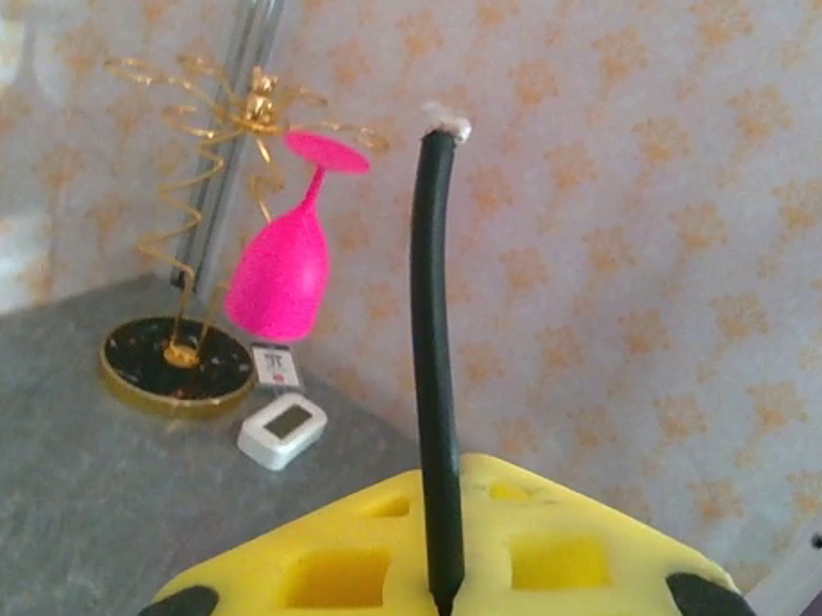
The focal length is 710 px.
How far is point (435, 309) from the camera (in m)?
0.074
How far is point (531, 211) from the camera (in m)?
0.749
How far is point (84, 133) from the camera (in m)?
0.716
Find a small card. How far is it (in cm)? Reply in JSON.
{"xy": [276, 370], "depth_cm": 79.2}
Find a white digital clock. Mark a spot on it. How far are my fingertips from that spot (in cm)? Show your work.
Where the fingertips would meet: pixel (461, 497), depth ~ 9.4 cm
White digital clock: pixel (279, 431), depth ~ 68.2 cm
Forward = object depth - fingertip depth = 68.2 - 9.4 = 58.8 cm
Right of the fingertips ~ -16.9 cm
Down from the fingertips ~ 15.4 cm
Total distance = sqrt(forward**2 + right**2 + down**2) = sqrt(58.8**2 + (-16.9)**2 + 15.4**2) = 63.1 cm
